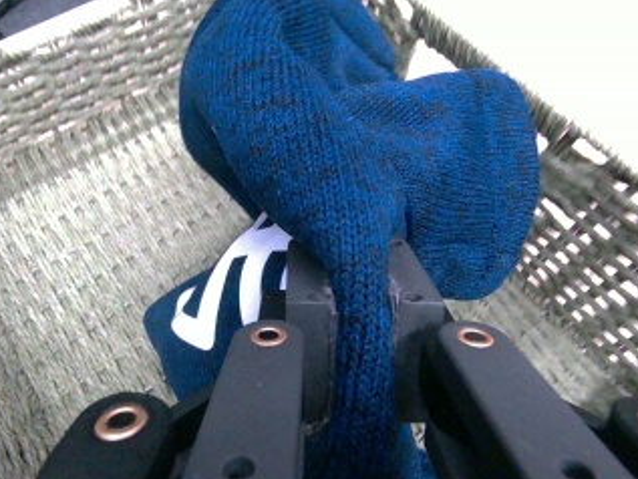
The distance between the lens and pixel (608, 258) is 7.6 inches.
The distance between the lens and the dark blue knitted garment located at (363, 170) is 3.6 inches.
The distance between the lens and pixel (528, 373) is 2.5 inches.
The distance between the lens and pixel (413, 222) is 4.6 inches.
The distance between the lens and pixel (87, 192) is 11.1 inches.
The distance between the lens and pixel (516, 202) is 5.1 inches.
